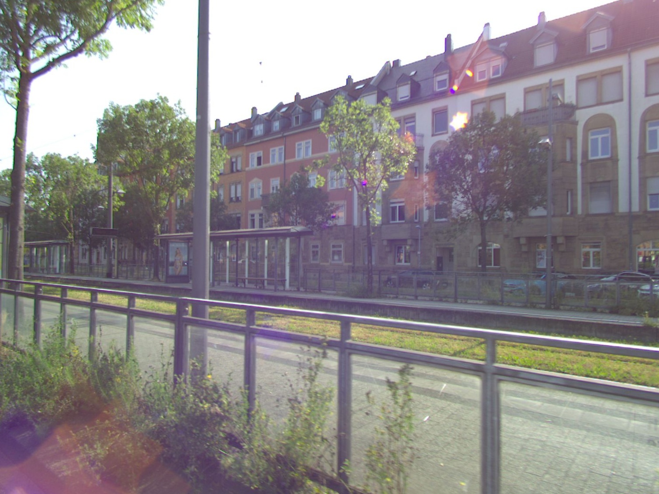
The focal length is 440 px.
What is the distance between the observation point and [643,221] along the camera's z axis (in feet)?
93.1

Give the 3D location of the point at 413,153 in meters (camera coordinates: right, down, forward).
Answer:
(2.81, -3.10, 15.09)

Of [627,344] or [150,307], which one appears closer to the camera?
[627,344]

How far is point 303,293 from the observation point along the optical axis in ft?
58.4

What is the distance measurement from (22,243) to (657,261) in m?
32.9

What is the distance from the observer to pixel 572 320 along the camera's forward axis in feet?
32.8

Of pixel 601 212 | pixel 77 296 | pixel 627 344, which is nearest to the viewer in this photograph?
pixel 627 344

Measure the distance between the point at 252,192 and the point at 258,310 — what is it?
38.0 meters

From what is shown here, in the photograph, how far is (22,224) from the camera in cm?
681

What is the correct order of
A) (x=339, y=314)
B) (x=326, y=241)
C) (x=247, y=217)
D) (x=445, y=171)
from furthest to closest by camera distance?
(x=247, y=217)
(x=326, y=241)
(x=445, y=171)
(x=339, y=314)

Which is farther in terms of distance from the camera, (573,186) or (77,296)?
(573,186)

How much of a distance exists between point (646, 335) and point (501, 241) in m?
25.0

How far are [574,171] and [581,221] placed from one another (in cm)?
326

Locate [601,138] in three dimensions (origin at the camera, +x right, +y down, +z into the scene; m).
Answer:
(17.69, -6.88, 30.13)

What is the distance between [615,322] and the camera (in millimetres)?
9783

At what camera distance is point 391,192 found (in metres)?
37.7

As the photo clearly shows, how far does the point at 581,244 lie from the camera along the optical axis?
3033 centimetres

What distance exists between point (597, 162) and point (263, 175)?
1230 inches

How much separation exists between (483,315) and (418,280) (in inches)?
176

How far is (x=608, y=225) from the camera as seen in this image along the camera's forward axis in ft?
96.4

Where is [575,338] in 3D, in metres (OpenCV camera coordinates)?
(5.03, 1.84, 9.43)

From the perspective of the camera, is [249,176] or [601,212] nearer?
[601,212]

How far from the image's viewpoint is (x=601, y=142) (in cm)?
2999
